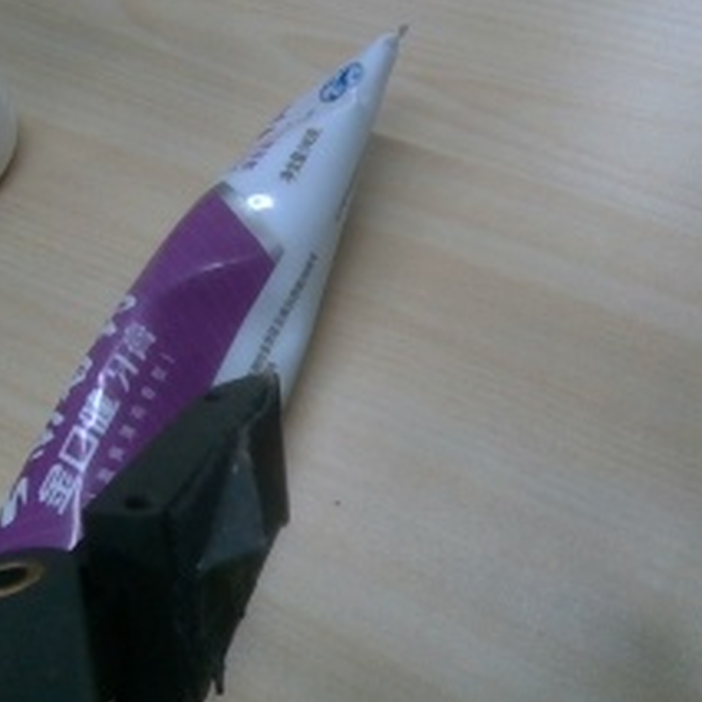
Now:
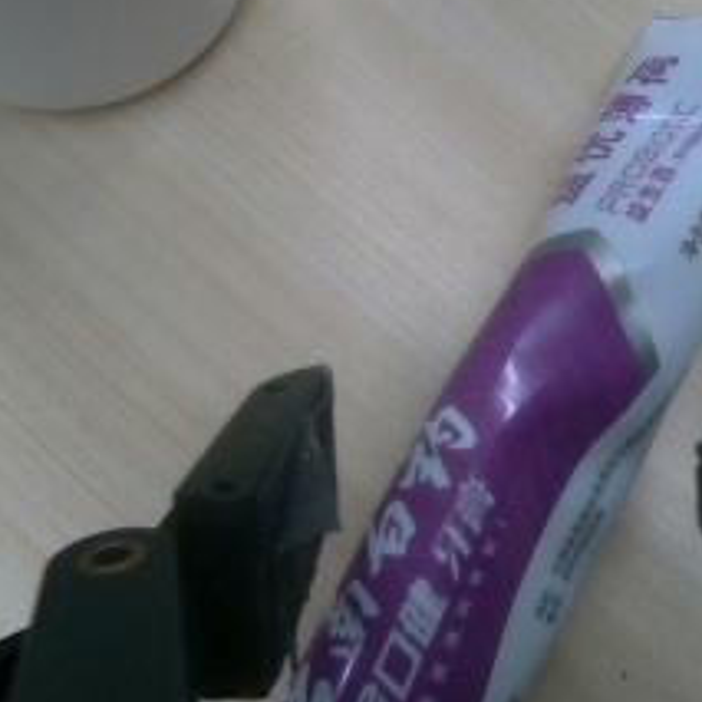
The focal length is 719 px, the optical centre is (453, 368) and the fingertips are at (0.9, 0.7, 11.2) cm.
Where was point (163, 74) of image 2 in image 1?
out of view
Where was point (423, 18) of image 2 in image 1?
[146, 147]
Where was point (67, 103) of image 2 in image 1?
out of view
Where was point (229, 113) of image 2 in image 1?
[5, 226]
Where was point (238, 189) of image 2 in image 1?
[12, 267]
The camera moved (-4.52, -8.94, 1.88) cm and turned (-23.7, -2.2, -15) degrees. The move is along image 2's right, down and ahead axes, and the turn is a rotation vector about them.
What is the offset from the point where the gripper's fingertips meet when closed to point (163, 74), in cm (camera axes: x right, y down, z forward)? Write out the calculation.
Same point in image 1: out of view, so can't triangulate
Depth by eye: about 13.3 cm
Right of the camera = (x - centre x) * depth / focal length = (163 - 453) * 13.3 / 719 = -5.4 cm
Down from the camera = (y - centre y) * depth / focal length = (74 - 368) * 13.3 / 719 = -5.4 cm
Offset = (right, down, depth) - fingertips = (-5.4, -5.4, 13.3) - (0.9, 0.7, 11.2) = (-6.3, -6.1, 2.1) cm
Would the fingertips close on that exact spot? no
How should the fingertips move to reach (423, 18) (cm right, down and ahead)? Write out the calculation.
Same point in image 1: (146, 147)
Lens distortion: small
Without the rotation = (146, 147) rotated by (23.7, 2.2, 15) degrees = (226, -341)
Shift in y = -341 - 18 = -359 px
Pixels from centre = -341 - 368 = -709 px
Depth = (focal length * move down - pixels from centre * move ahead) / shift = (719 * (-8.94) - (-709) * 1.88) / (-359) = (-6427.86 - (-1332.92)) / (-359) = -5094.94 / (-359) = 14.2 cm
Right of the camera = (x - centre x) * depth / focal length = (423 - 453) * 14.2 / 719 = -0.6 cm
Down from the camera = (y - centre y) * depth / focal length = (18 - 368) * 14.2 / 719 = -6.9 cm
Offset = (right, down, depth) - fingertips = (-0.6, -6.9, 14.2) - (0.9, 0.7, 11.2) = (-1.5, -7.6, 3.0) cm
Would the fingertips close on that exact spot? no
